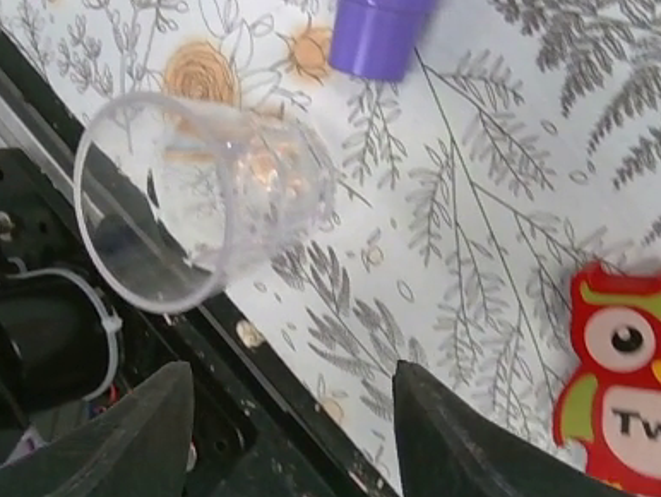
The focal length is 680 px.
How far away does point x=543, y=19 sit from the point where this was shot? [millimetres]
199 millimetres

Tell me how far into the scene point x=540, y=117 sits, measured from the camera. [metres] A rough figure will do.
0.20 metres

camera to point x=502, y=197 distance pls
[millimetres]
214 millimetres

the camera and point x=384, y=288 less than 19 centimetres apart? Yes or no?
no

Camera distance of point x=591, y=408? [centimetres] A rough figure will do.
19 centimetres

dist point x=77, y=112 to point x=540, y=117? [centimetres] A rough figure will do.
21 centimetres

